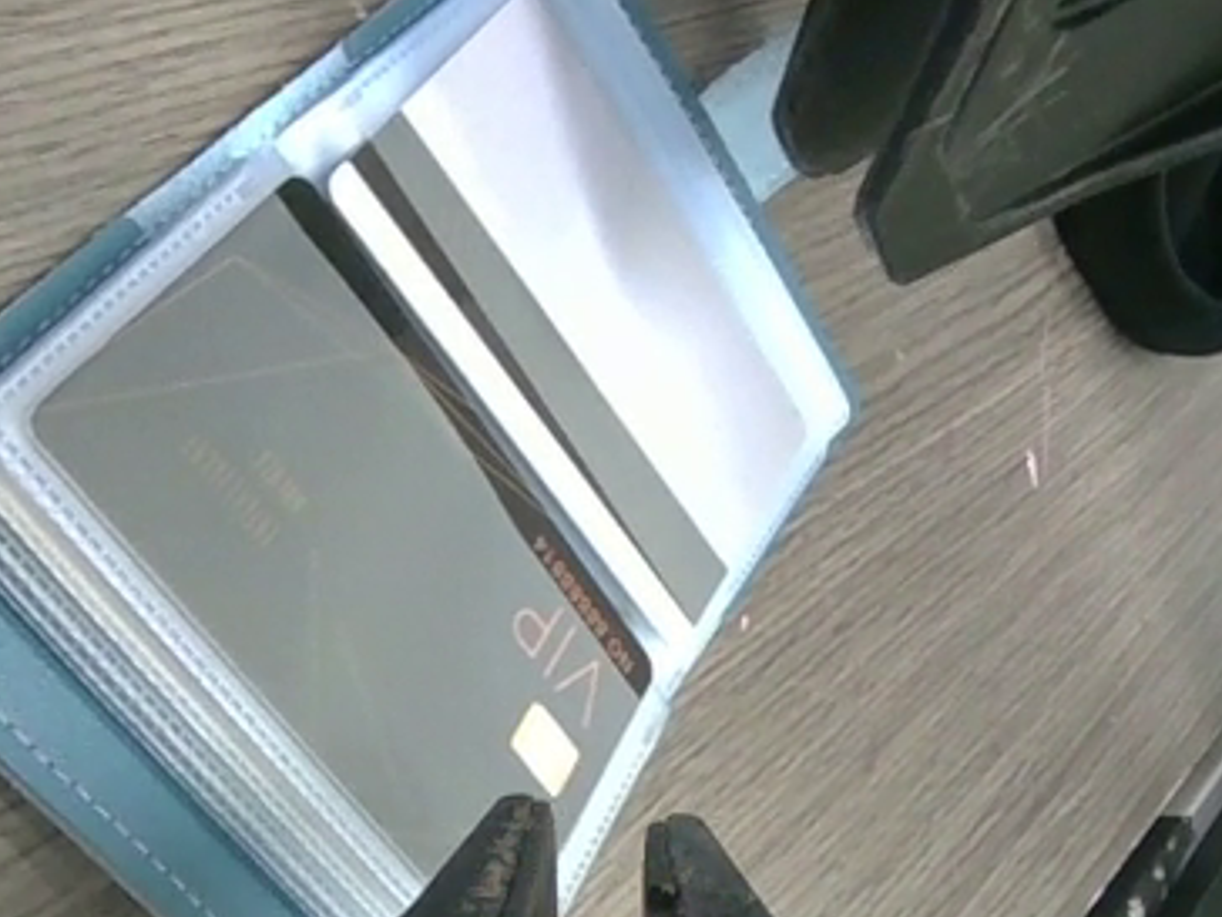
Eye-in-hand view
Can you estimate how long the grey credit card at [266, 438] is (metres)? approximately 0.082 m
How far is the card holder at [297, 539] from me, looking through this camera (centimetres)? approximately 16.5 cm
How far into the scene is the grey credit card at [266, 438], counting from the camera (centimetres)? approximately 16.4 cm
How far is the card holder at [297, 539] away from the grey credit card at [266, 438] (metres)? approximately 0.012 m
